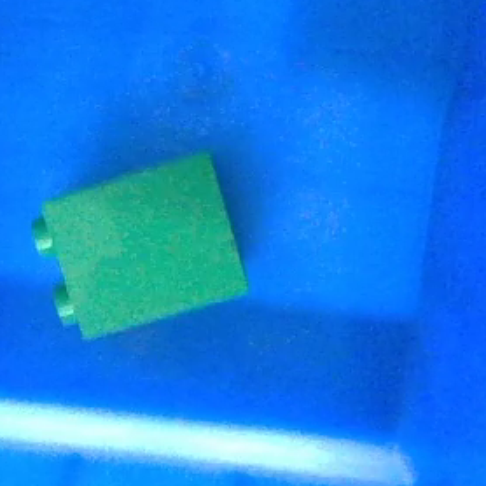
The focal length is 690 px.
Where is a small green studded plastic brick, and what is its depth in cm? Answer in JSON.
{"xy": [140, 242], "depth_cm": 15.1}
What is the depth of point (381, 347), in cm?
18.1
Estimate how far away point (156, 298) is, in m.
0.15
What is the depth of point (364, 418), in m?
0.18
